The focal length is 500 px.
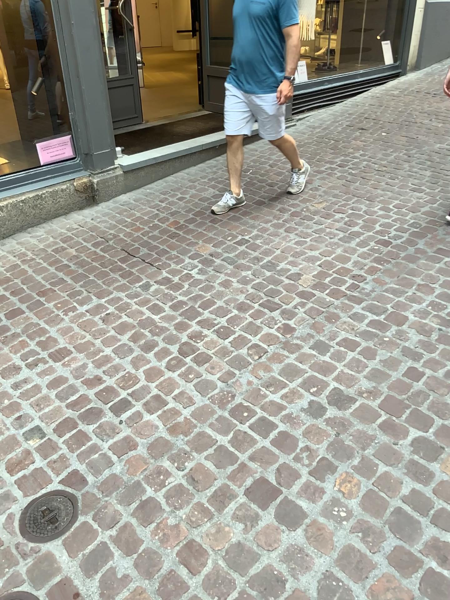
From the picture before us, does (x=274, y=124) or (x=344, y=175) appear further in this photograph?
(x=344, y=175)

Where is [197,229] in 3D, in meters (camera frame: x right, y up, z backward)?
(-0.19, 0.45, -3.48)

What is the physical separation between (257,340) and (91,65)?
2.41m

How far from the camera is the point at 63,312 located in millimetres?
2746

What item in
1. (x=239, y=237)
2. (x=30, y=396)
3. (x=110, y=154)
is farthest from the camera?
(x=110, y=154)

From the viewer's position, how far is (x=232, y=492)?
173 centimetres

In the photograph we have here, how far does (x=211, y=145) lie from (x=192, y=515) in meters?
3.73

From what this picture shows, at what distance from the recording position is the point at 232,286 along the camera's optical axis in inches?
112

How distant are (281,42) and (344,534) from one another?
2878mm

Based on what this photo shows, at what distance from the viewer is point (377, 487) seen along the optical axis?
170cm

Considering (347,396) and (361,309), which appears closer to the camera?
(347,396)

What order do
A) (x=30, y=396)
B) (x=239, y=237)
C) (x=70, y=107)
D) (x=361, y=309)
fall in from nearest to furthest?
(x=30, y=396), (x=361, y=309), (x=239, y=237), (x=70, y=107)

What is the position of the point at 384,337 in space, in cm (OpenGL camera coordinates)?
(76, -21, -238)

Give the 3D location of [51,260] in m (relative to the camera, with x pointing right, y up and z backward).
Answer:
(-1.13, 0.22, -3.25)

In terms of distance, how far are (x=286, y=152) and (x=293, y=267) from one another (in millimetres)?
1194

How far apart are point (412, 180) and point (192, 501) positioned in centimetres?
316

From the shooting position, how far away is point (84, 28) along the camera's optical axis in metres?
3.39

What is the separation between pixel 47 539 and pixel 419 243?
2555 mm

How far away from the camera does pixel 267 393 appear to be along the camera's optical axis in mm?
2135

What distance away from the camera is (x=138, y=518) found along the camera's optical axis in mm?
1680

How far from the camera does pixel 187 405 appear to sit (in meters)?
2.12

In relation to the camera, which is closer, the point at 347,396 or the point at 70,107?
the point at 347,396

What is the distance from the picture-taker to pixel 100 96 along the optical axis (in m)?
3.72
